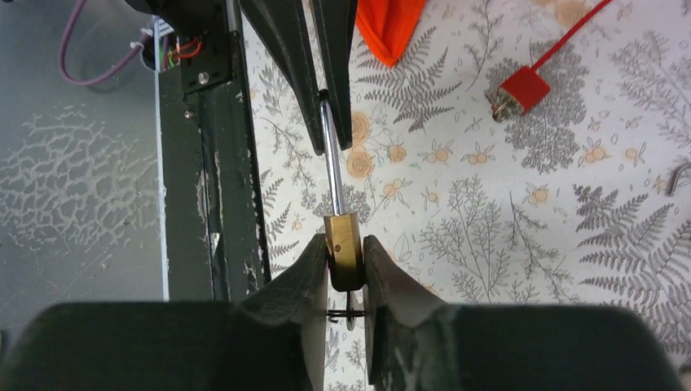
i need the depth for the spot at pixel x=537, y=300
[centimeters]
29.3
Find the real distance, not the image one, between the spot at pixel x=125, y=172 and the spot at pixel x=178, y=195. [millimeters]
95
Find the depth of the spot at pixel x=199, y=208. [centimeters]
40.5
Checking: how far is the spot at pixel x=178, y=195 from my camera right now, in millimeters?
418
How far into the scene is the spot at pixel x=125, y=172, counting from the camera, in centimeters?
45.1
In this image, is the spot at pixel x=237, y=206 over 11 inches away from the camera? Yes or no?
Yes
